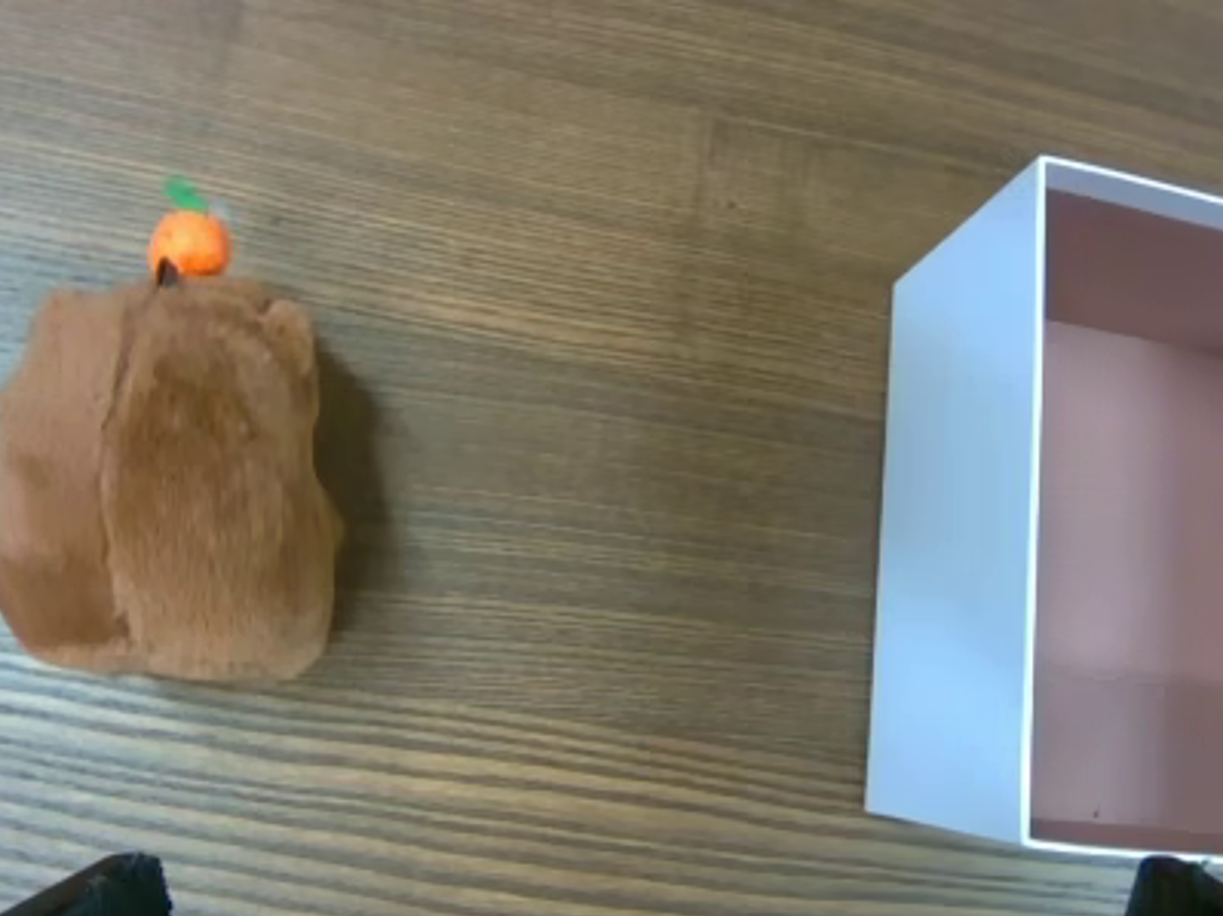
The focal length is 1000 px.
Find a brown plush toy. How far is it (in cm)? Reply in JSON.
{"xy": [163, 531], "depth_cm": 22.0}
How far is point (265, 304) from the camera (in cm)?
26.7
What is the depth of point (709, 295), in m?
0.351
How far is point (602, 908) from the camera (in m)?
0.310
